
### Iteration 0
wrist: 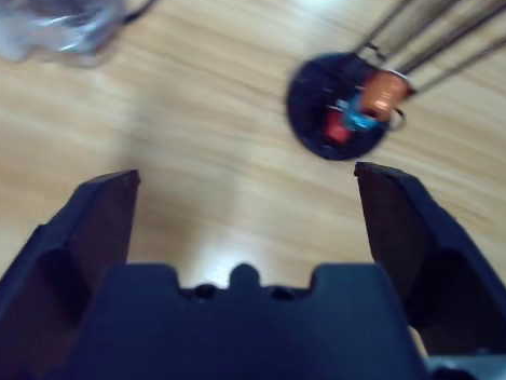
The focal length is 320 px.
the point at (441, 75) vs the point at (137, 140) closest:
point at (137, 140)
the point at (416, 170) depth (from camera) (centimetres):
33.5
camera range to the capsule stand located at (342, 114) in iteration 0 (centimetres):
27.2

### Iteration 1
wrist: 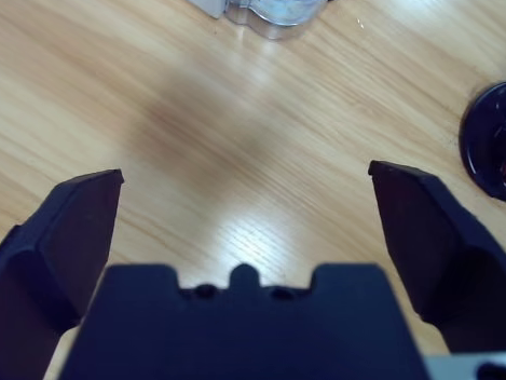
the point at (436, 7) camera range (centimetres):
29.2
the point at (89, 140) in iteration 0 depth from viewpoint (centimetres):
27.3
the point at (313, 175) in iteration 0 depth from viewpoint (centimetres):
31.2
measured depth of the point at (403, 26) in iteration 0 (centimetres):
35.2
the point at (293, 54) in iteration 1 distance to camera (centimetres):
27.6
